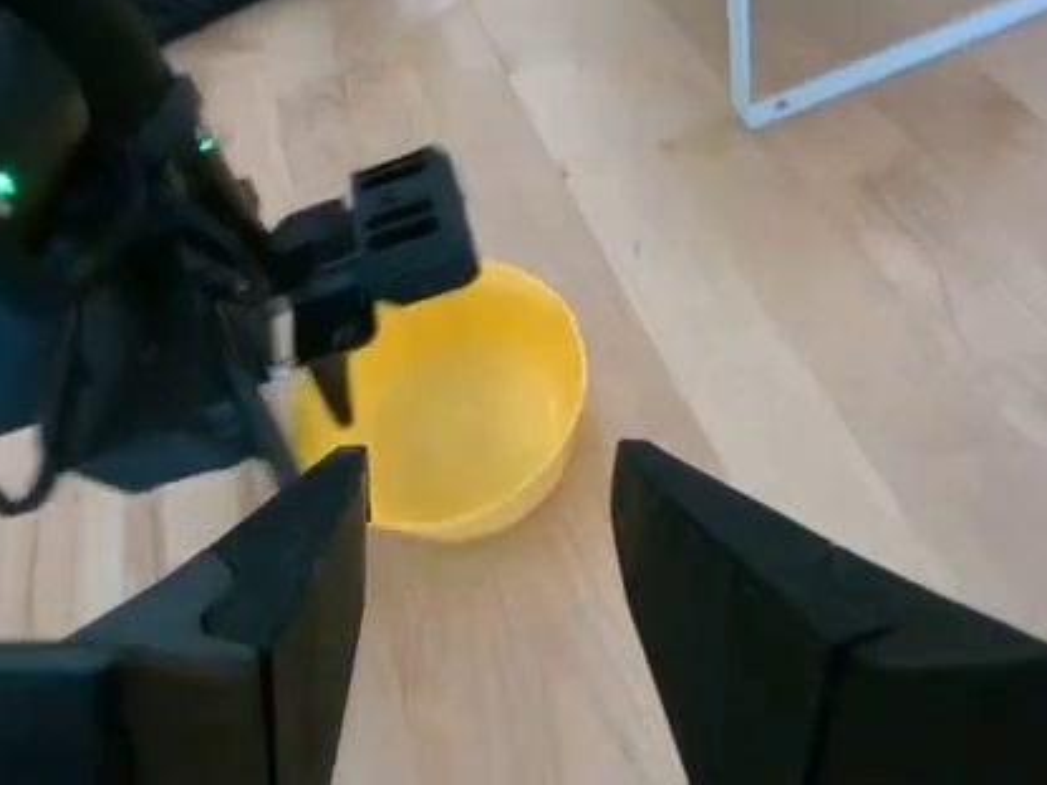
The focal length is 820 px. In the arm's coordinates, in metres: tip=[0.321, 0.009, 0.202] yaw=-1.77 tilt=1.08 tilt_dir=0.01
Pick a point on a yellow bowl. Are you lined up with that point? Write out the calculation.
Yellow bowl: at (470, 369)
Where the gripper would land if it went straight down: (672, 770)
Gap right in the image ≈ -0.056 m
Gap up in the image ≈ 0.164 m
Image right, in the arm's axes = (cos(yaw), sin(yaw)) = (cos(-1.77), sin(-1.77)) = (-0.198, -0.980)
Image up, in the arm's axes = (-sin(yaw), cos(yaw)) = (0.980, -0.198)
Move = gap right * image right + gap up * image up = -0.056 * (-0.198, -0.980) + 0.164 * (0.980, -0.198) = (0.172, 0.022) m
New position = tip + move = (0.321, 0.009) + (0.172, 0.022) = (0.493, 0.031) m
Length of the move = sqrt(0.172^2 + 0.022^2) = 0.173 m
Lined up (within 0.02 m)? 0.173 >= 0.02, so no
